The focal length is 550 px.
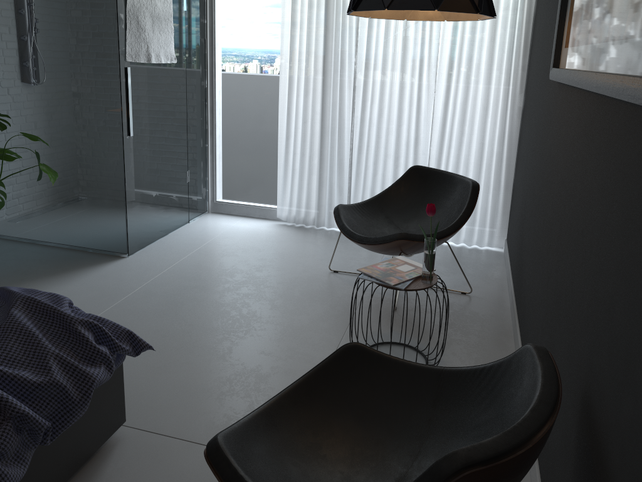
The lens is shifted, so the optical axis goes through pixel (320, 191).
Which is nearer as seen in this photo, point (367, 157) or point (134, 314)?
point (134, 314)

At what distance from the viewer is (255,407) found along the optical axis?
2250 mm

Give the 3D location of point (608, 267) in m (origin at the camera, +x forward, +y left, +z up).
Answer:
(1.25, -0.65, -0.17)

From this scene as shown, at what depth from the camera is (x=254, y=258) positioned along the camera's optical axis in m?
3.86

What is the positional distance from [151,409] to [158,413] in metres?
0.04

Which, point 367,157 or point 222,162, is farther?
point 222,162

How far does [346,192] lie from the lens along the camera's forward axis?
4.46m

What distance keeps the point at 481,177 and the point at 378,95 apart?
3.25 feet

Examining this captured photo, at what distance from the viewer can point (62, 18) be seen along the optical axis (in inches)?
139

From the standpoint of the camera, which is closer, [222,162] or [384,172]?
[384,172]

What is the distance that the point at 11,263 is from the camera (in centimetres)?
361

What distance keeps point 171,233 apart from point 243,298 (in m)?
1.32

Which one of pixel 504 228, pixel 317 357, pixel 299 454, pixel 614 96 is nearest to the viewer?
pixel 614 96

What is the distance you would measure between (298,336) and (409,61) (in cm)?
228

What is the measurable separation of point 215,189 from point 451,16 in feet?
9.61

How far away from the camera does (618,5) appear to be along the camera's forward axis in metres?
1.38

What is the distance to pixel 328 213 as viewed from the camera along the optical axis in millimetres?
4519

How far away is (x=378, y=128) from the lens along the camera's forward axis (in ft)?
13.9

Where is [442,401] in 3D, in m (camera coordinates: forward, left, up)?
(1.66, -0.37, -0.63)

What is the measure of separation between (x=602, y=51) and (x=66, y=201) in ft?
11.3

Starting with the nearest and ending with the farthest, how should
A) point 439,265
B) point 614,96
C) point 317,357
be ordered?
1. point 614,96
2. point 317,357
3. point 439,265

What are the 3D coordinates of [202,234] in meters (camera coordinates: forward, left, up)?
(4.32, 0.93, -0.33)

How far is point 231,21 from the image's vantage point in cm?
453
